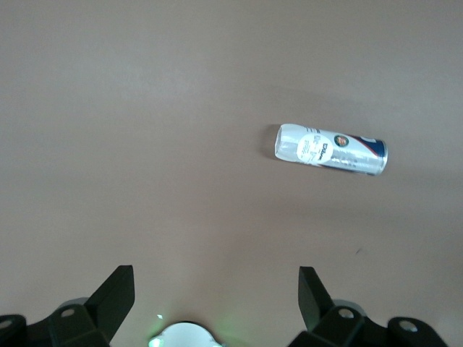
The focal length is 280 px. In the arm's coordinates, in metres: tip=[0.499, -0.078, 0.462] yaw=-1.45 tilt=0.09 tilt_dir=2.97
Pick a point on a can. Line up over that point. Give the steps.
Can: at (299, 144)
Going straight down, the gripper lands at: (234, 167)
Error right in the picture ≈ 0.127 m
Error up in the picture ≈ 0.055 m
Picture right, in the arm's axes = (cos(yaw), sin(yaw)) = (cos(-1.45), sin(-1.45)) = (0.121, -0.993)
Picture up, in the arm's axes = (-sin(yaw), cos(yaw)) = (0.993, 0.121)
Move = error right * picture right + error up * picture up = 0.127 * (0.121, -0.993) + 0.055 * (0.993, 0.121) = (0.070, -0.119) m
New position = tip + move = (0.499, -0.078) + (0.070, -0.119) = (0.569, -0.197) m
Length of the move = sqrt(0.070^2 + (-0.119)^2) = 0.138 m
Lined up before moving (within 0.02 m)? 0.138 >= 0.02, so no
